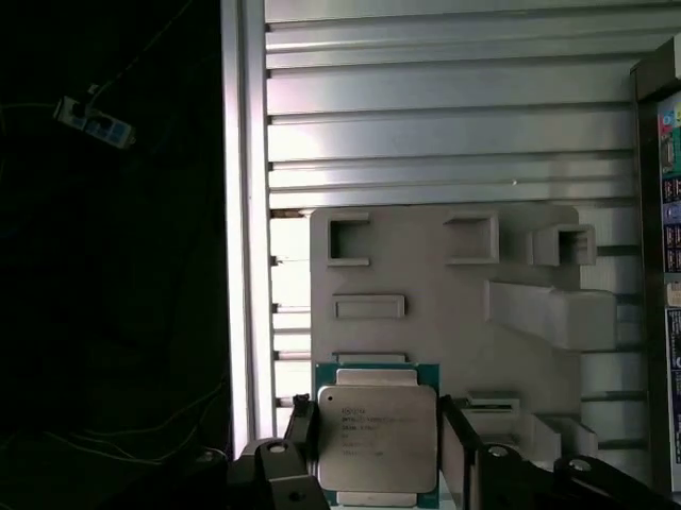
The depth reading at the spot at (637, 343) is 34 cm.
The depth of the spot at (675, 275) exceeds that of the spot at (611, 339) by 11 cm.
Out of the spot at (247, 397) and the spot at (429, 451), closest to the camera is the spot at (429, 451).
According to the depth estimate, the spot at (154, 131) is 118 cm from the camera.
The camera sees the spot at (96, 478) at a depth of 122 cm.
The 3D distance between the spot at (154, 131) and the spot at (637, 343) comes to 122 cm.
